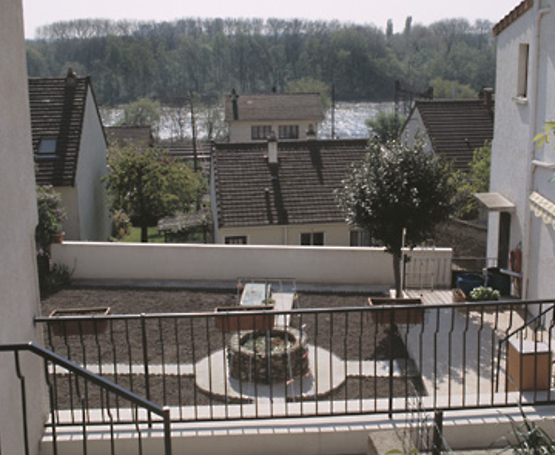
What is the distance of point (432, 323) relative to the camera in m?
12.6

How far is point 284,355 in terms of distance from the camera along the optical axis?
381 inches

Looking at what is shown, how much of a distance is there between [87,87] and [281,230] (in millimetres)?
9598

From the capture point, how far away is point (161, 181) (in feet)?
84.4

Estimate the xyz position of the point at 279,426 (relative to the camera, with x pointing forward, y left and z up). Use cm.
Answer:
(687, -3, -198)

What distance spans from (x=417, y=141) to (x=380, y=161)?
5.51 ft

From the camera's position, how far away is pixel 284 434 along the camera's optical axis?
6768 millimetres

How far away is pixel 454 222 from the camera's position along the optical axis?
28470mm

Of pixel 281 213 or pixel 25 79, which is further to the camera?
pixel 281 213

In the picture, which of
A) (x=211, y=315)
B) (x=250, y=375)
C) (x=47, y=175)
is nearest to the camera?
(x=211, y=315)

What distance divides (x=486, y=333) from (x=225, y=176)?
14.6 metres

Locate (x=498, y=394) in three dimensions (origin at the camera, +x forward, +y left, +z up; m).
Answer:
(8.28, -2.69, -2.01)

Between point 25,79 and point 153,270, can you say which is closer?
point 25,79

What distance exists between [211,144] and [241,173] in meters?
2.29

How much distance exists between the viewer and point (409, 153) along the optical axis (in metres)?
14.0

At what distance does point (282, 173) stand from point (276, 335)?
15197 millimetres

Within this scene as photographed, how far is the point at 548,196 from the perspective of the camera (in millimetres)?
13335

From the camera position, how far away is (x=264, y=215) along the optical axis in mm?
23847

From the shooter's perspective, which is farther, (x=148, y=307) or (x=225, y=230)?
(x=225, y=230)

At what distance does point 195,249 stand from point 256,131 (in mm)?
37948

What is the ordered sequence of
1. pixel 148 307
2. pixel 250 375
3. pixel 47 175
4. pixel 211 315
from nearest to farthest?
pixel 211 315 < pixel 250 375 < pixel 148 307 < pixel 47 175

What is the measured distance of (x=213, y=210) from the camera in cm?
2902

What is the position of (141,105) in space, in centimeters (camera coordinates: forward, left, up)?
(7812, 1611, 1442)
